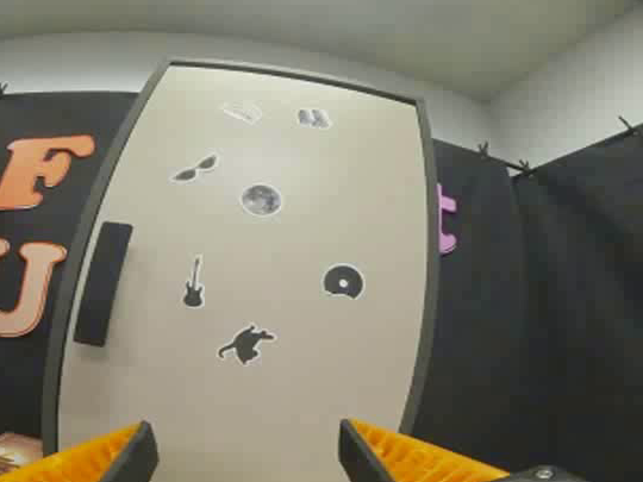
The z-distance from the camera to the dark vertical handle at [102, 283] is 0.309 metres.
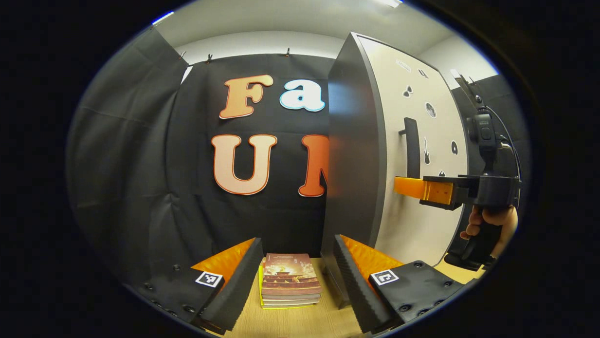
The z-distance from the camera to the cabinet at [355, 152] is 0.349 metres.
